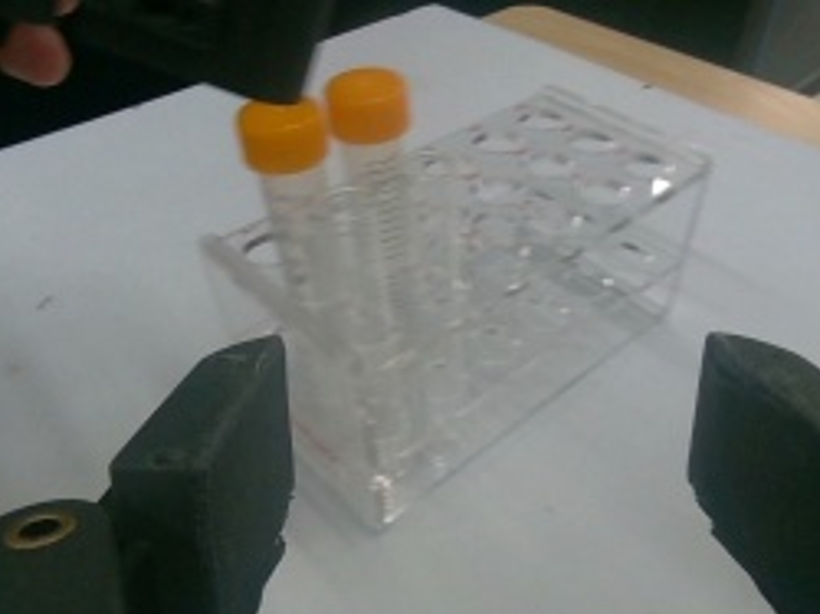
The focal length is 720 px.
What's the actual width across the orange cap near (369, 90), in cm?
1.9
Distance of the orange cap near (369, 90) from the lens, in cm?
17.2
